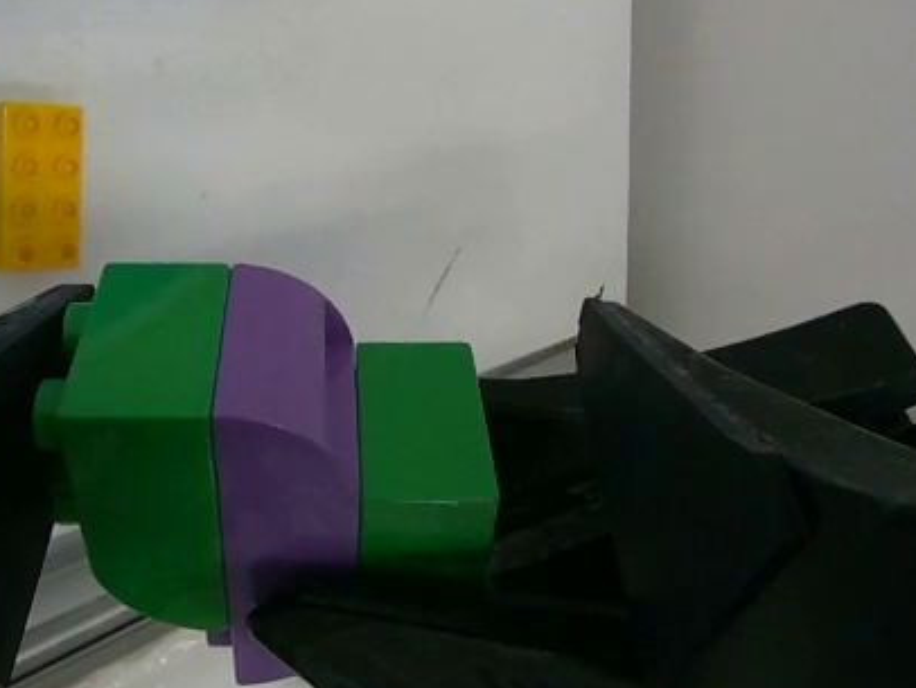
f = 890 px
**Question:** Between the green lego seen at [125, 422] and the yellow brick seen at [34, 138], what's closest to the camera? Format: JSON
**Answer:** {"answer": "green lego"}

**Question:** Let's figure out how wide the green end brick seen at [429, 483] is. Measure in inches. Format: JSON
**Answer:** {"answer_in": 0.7}

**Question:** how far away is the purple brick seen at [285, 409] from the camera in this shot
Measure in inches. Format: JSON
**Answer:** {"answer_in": 4.6}

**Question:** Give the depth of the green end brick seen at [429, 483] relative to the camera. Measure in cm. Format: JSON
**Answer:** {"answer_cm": 12.3}

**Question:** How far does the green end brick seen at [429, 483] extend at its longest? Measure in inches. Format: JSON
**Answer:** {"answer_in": 1.4}

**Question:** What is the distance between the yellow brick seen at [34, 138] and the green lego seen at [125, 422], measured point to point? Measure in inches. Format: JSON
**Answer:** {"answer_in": 9.6}

